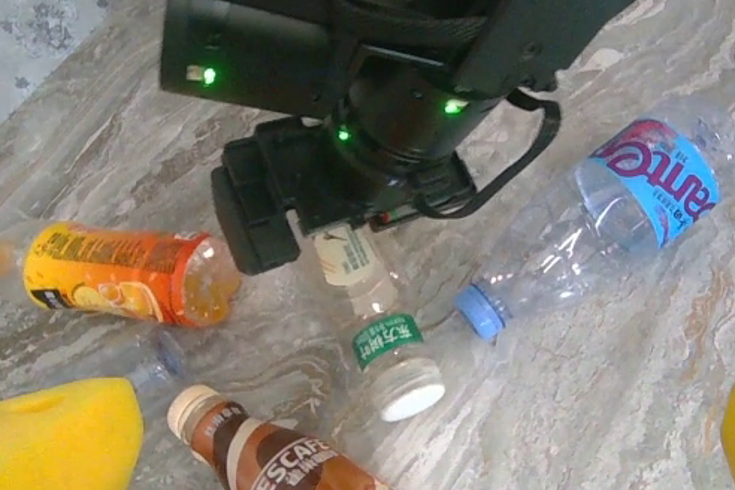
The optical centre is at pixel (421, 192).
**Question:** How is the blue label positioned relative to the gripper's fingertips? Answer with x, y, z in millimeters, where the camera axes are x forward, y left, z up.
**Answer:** (242, -123, 35)

